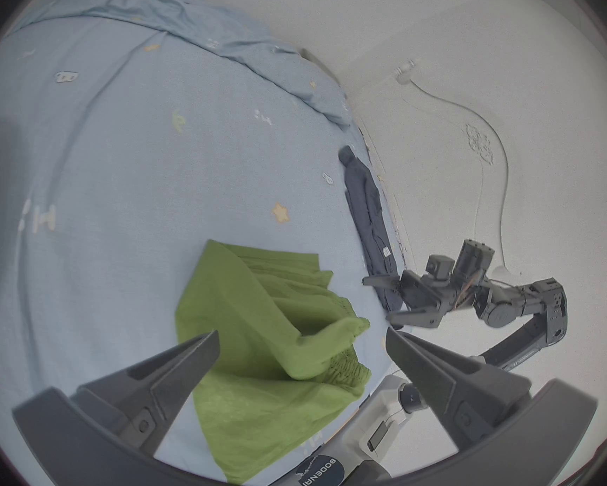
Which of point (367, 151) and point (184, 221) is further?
point (367, 151)

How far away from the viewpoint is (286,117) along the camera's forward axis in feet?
1.422

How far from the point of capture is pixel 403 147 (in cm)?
83.1

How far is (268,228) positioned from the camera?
0.287 m

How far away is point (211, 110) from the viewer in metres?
0.261

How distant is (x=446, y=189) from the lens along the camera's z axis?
27.19 inches

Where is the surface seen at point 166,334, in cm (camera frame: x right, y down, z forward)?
(-14.0, 9.3, 14.6)

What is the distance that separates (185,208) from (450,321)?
0.999 m

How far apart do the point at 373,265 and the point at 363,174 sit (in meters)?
0.357

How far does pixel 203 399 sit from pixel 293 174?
0.399 m

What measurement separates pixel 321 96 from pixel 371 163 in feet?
1.531

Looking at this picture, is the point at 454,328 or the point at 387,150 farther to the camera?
the point at 387,150

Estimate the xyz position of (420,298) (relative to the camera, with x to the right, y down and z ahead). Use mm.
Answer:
(183, 87, 248)

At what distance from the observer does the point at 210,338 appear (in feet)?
0.263

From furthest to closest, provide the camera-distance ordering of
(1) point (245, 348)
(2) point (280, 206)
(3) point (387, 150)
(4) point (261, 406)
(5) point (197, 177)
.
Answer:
(3) point (387, 150) → (2) point (280, 206) → (5) point (197, 177) → (1) point (245, 348) → (4) point (261, 406)

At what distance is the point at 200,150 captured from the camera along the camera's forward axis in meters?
0.231

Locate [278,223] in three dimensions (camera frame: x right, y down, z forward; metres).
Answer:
(-0.042, -0.033, 0.306)

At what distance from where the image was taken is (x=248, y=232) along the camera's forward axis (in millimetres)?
258

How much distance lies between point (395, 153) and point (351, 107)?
517mm

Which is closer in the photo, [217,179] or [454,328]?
[217,179]

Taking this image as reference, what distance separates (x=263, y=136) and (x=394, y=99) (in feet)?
3.378

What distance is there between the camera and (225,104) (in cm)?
29.1

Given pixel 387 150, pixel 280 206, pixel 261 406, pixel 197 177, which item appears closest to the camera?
pixel 261 406
